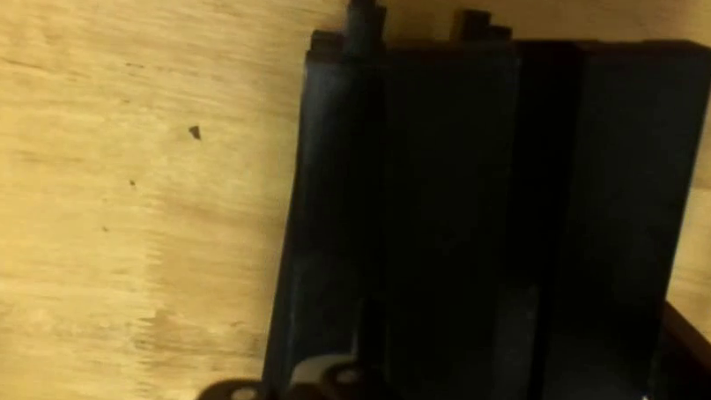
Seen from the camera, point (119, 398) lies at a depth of 251 mm.
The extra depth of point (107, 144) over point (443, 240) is 75 mm.
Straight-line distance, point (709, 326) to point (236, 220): 186 mm.
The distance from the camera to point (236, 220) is 225 mm.
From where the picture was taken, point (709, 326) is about 244 mm away.
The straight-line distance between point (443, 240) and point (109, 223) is 133 mm.
